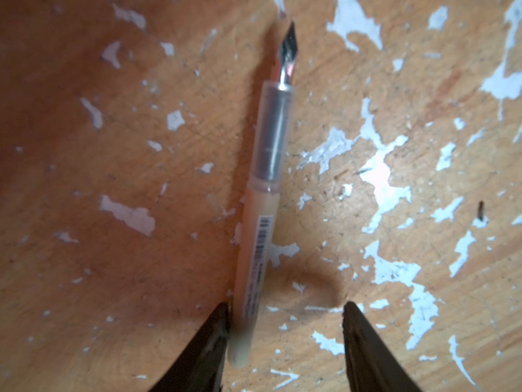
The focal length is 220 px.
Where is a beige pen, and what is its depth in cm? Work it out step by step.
Position in the image: (260, 217)
Opposite edges: (235, 366), (289, 25)
Apparent size = sqrt((289 - 235)**2 + (366 - 25)**2) = 345 px
Physical size ~ 12.6 cm
Distance = focal length * physical size / apparent size = 220 * 12.6 / 345 = 8.0 cm
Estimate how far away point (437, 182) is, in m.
0.088
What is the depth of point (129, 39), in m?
0.063
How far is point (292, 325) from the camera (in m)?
0.105
